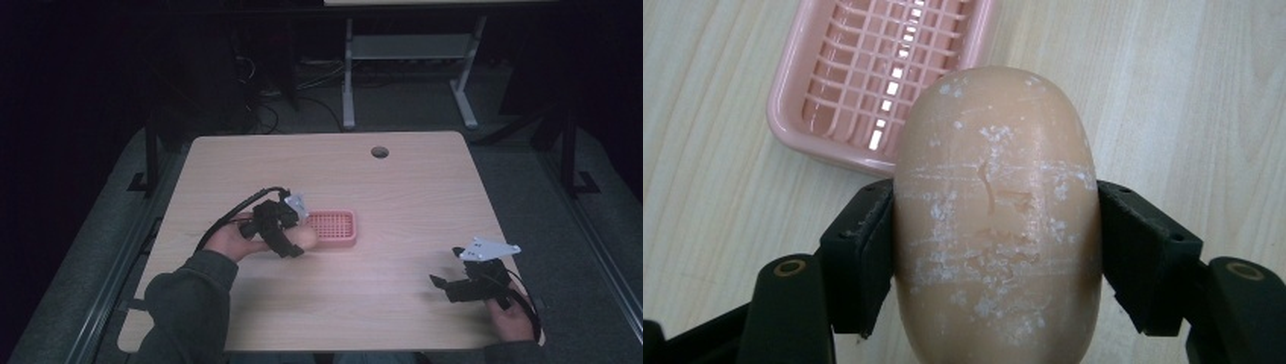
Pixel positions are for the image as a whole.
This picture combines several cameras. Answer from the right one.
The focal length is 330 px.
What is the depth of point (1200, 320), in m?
0.065
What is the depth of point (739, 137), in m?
0.175
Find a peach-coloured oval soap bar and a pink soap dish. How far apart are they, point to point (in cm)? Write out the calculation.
Peach-coloured oval soap bar: pixel (995, 220), depth: about 7.3 cm
Pink soap dish: pixel (872, 79), depth: about 16.3 cm
Difference across the image: about 7.9 cm
Depth difference = 16.3 - 7.3 = 9.0 cm
Distance = sqrt(difference across the image^2 + depth difference^2) = sqrt(7.9^2 + 9.0^2) = 12.0 cm
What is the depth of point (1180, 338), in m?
0.160
